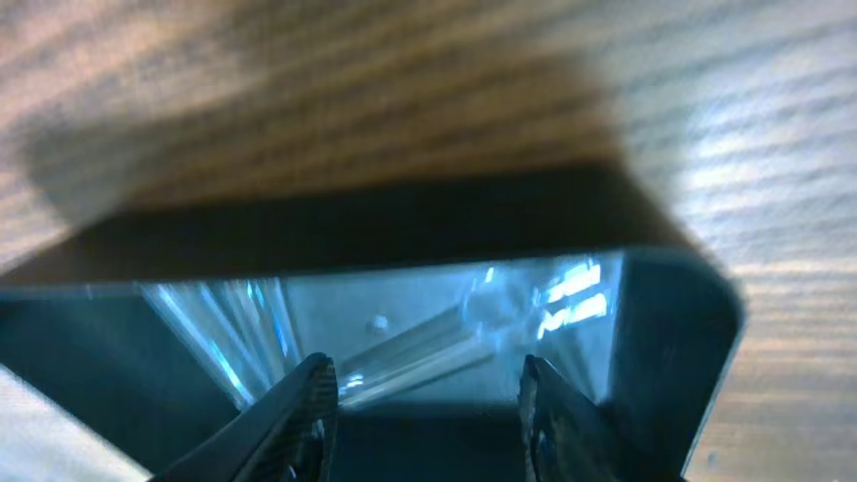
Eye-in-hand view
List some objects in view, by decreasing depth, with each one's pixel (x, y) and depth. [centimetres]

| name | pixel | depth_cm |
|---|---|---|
| clear plastic tube | [510, 308] | 14.4 |
| black plastic bin | [76, 324] | 13.6 |

